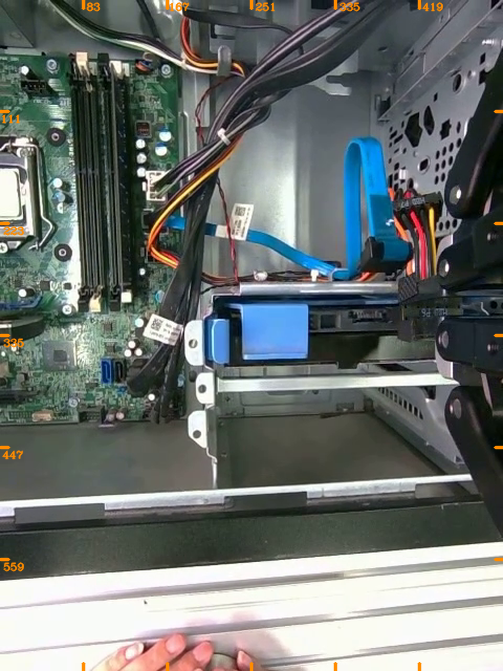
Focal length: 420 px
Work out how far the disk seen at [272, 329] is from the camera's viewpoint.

approximately 16.2 cm

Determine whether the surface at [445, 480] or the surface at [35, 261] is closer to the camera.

the surface at [445, 480]

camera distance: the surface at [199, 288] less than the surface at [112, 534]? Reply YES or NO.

NO

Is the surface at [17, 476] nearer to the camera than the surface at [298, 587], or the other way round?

the surface at [17, 476]

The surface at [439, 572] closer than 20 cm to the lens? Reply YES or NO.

NO

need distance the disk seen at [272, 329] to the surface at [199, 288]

approximately 8.9 cm

